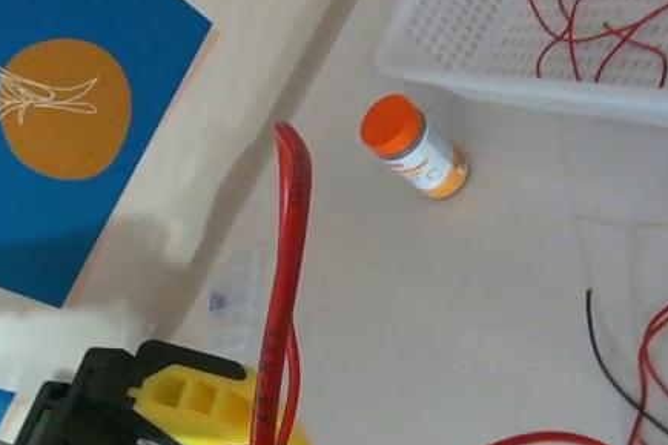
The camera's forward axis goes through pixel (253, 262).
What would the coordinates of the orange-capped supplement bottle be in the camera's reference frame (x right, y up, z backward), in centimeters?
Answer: (12.0, 10.8, -50.1)
